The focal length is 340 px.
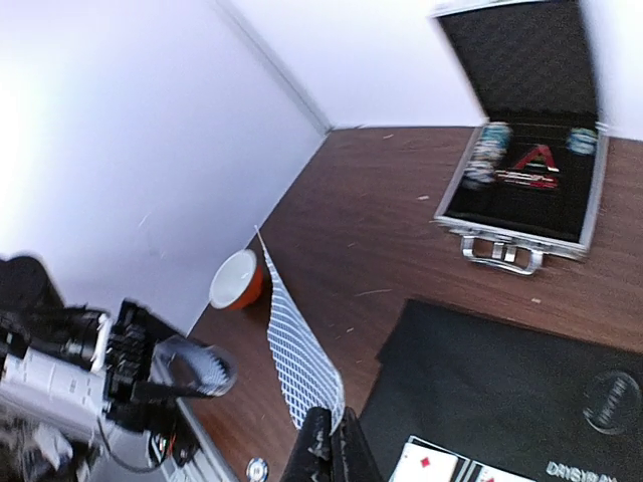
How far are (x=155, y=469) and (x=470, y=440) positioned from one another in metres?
0.581

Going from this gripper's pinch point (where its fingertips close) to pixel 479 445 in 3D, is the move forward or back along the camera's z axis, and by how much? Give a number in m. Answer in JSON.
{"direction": "forward", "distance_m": 0.188}

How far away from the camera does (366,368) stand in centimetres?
41.7

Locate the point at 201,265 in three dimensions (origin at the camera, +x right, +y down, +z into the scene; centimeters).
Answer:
(-29.0, 6.2, 75.6)

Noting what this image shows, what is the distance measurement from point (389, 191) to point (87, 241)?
23.88 inches

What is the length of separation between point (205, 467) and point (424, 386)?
1.271 feet

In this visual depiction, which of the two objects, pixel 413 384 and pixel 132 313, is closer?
pixel 132 313

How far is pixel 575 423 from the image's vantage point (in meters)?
0.235

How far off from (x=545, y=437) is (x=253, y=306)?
514mm

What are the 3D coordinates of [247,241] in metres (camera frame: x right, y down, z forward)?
(-0.192, 0.007, 0.821)

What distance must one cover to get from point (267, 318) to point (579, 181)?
529 mm

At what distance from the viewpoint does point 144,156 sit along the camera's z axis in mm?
628

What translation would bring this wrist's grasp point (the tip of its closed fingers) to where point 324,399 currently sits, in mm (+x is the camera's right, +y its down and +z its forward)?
(-2, -7, 2)

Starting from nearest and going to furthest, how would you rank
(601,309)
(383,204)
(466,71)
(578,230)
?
(601,309) < (578,230) < (466,71) < (383,204)

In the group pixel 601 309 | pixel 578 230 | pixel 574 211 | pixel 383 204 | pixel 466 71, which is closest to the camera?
pixel 601 309

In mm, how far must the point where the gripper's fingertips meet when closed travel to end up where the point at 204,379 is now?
227

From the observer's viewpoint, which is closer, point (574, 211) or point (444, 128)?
point (574, 211)

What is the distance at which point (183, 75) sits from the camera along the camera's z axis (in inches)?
25.12

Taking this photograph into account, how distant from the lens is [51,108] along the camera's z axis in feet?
1.567

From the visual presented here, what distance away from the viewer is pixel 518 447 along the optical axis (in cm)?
25.6

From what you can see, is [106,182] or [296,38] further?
[296,38]

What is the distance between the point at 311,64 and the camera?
69.4cm

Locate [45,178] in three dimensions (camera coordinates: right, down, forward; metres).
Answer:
(-0.547, -0.118, 0.502)

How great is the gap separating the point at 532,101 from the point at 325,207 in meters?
0.423

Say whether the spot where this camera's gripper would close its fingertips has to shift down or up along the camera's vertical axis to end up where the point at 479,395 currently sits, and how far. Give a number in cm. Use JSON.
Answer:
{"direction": "down", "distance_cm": 11.1}

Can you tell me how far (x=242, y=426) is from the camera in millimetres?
466

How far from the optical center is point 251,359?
0.541 m
